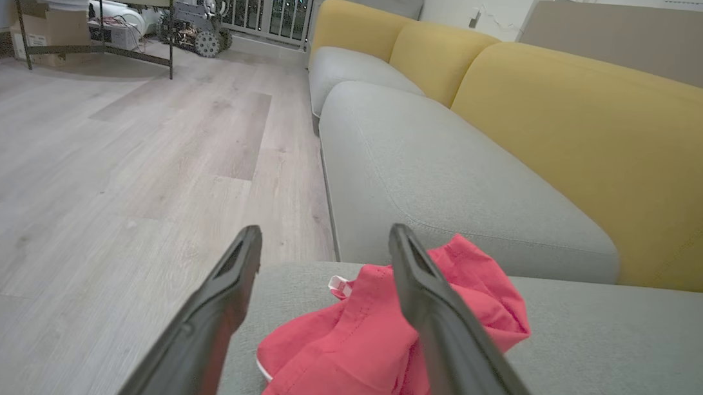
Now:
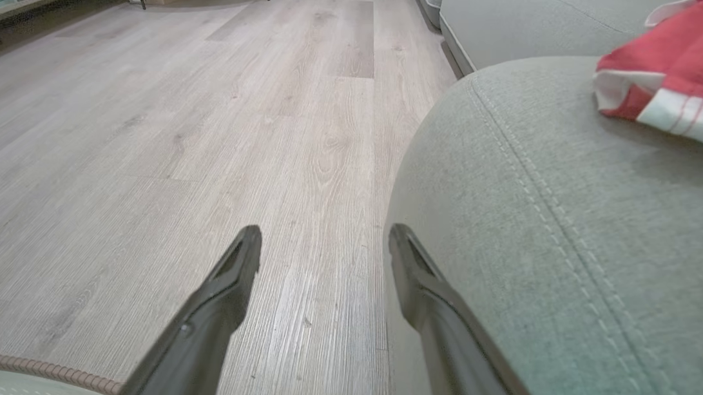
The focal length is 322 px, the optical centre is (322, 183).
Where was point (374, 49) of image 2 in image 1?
[259, 149]
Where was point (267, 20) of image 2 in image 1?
[164, 102]
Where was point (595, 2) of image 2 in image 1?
[390, 174]
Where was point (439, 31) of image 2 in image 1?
[319, 137]
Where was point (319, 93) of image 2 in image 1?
[194, 193]
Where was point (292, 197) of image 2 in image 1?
[133, 319]
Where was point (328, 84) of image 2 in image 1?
[206, 183]
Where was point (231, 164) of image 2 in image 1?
[76, 277]
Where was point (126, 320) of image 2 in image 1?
out of view
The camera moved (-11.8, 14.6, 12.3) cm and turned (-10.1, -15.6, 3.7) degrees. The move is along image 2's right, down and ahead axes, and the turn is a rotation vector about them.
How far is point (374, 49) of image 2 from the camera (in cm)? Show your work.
Match in image 1: (259, 149)
Lens distortion: small
With the camera's turn undone = (259, 149) rotated by (10.1, 15.6, -3.7) degrees = (343, 92)
Disparity in y = 92 - 49 = 43 px
Pixels from centre = 92 - 183 = -91 px
Depth = (focal length * move down - pixels from centre * move ahead) / disparity = (322 * 14.6 - (-91) * 12.3) / 43 = (4701.2 - (-1119.3)) / 43 = 5820.5 / 43 = 135.4 cm
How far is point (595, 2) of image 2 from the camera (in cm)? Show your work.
Match in image 1: (390, 174)
Lens distortion: too large to triangulate
Depth: about 52.3 cm
